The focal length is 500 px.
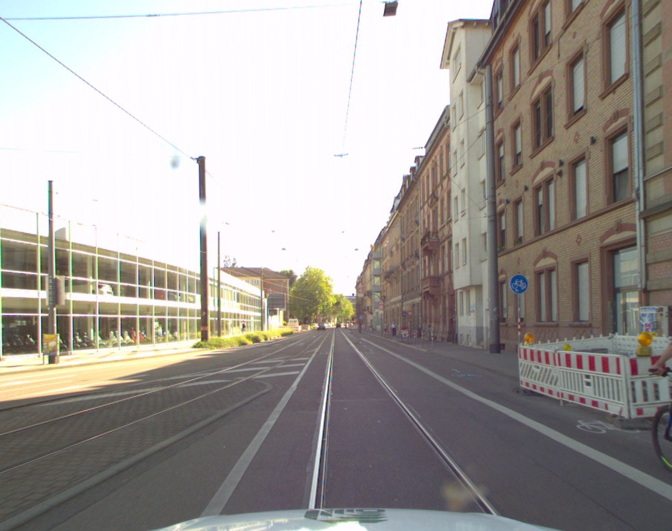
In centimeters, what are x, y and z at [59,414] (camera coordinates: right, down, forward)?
(-462, 249, 809)

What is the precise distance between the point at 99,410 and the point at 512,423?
685cm

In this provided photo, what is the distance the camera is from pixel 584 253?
1573cm

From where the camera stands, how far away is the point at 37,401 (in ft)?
32.5

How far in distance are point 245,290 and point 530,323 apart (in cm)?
5037

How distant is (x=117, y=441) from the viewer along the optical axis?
6155mm

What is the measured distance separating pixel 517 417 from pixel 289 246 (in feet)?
141

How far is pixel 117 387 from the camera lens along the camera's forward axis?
12046mm

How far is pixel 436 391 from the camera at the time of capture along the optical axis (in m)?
10.6

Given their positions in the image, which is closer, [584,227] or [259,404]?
[259,404]

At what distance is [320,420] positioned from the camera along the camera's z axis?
24.2ft

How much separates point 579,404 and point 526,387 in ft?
6.42

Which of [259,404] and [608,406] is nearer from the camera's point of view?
[608,406]

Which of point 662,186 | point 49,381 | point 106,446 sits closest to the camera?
point 106,446

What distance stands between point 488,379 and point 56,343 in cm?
1796

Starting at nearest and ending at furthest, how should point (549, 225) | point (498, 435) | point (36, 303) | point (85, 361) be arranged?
point (498, 435) < point (549, 225) < point (85, 361) < point (36, 303)

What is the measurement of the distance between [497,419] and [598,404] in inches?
71.3

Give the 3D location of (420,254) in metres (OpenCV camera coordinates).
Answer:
(7.90, -0.86, 46.62)

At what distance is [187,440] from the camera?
613cm

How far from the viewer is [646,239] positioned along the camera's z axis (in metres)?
12.7

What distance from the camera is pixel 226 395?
398 inches

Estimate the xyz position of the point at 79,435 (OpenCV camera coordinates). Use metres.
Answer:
(-3.50, 2.31, 6.58)

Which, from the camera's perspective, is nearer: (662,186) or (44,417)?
(44,417)
